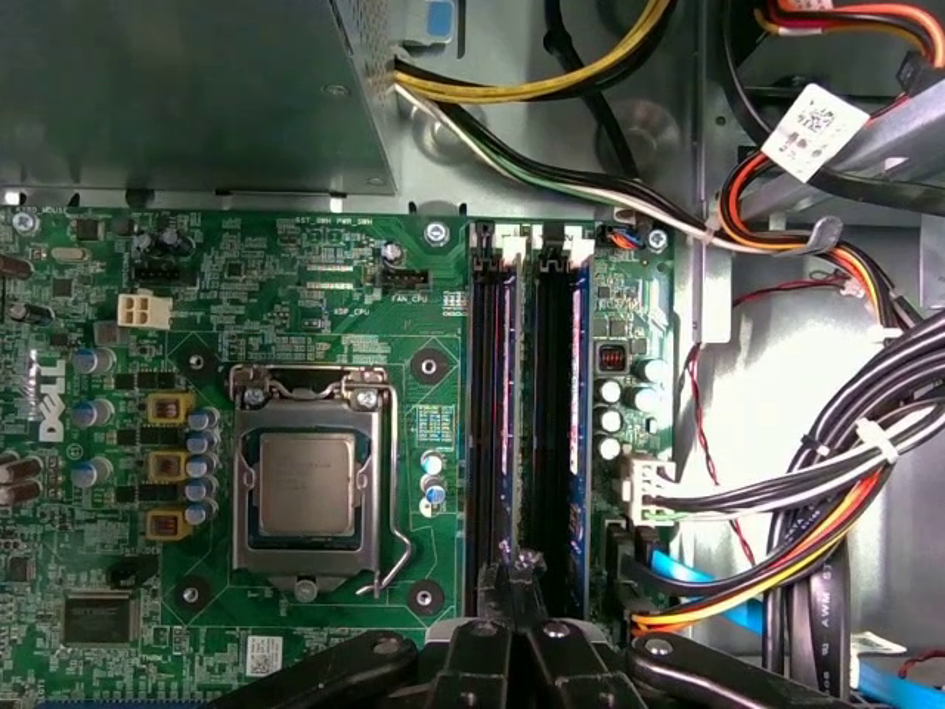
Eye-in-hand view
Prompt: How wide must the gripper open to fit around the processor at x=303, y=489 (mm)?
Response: 30

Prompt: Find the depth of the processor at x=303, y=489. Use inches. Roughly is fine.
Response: 7

